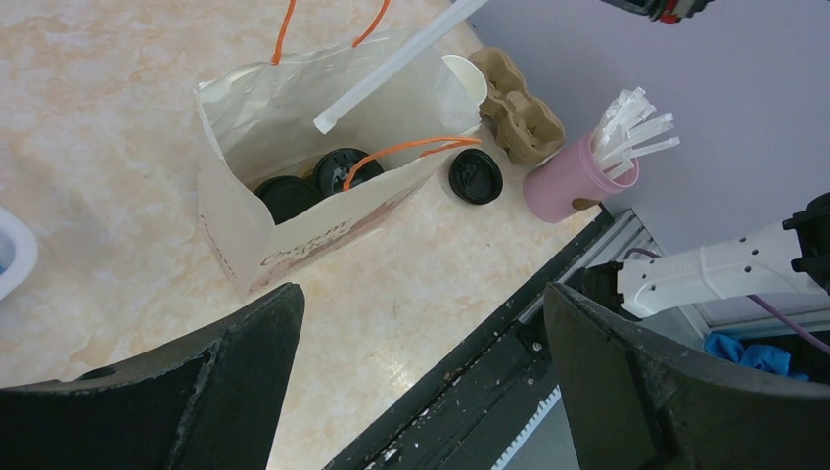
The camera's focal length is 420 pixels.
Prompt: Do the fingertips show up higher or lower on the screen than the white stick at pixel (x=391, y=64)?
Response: lower

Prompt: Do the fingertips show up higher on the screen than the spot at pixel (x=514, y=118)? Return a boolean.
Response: false

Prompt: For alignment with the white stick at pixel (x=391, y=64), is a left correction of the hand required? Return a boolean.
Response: true

